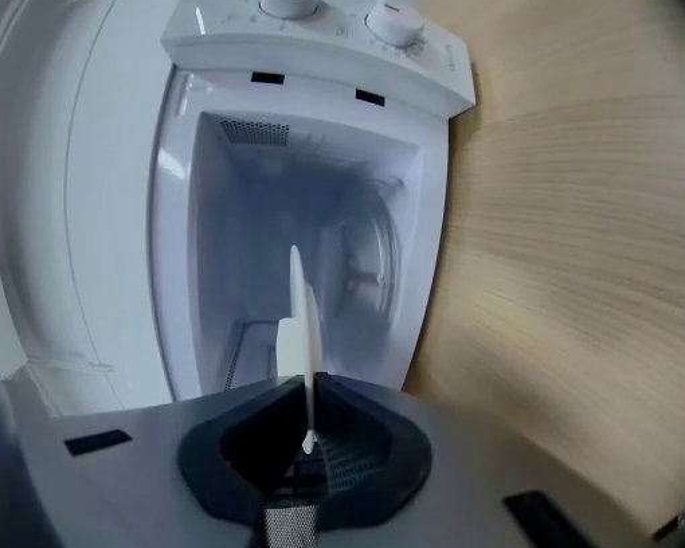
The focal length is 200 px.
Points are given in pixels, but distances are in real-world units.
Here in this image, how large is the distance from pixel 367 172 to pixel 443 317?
186 millimetres

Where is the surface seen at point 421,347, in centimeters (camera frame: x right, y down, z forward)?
(8.9, 8.1, 21.8)

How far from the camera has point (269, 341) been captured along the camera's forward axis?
0.36 meters

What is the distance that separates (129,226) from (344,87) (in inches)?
7.46

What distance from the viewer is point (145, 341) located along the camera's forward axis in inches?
4.42

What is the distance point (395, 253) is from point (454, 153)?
0.12 meters

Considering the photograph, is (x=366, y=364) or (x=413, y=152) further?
(x=366, y=364)

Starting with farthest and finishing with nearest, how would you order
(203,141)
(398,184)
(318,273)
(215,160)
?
1. (318,273)
2. (398,184)
3. (215,160)
4. (203,141)

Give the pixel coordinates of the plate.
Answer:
(301, 321)

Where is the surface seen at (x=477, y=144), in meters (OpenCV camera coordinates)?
(0.125, -0.115, 0.151)

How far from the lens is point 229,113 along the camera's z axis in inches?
4.27

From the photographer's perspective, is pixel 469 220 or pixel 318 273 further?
pixel 318 273

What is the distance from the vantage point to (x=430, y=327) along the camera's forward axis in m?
0.21

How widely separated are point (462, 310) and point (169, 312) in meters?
0.24

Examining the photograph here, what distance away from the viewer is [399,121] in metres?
0.15

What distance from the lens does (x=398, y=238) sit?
7.72 inches

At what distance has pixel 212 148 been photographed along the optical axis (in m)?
0.14

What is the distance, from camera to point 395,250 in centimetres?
19.8
